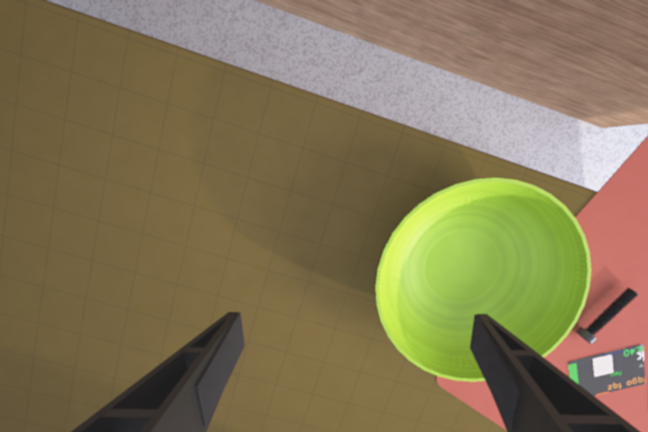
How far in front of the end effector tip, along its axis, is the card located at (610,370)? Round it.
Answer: 19 centimetres.
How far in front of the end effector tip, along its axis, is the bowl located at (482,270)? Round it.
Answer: 20 centimetres.
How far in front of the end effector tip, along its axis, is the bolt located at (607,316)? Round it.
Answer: 19 centimetres.
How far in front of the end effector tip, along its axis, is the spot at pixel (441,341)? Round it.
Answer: 17 centimetres.
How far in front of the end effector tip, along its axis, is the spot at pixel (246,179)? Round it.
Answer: 20 centimetres.
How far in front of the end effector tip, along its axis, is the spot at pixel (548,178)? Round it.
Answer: 22 centimetres.
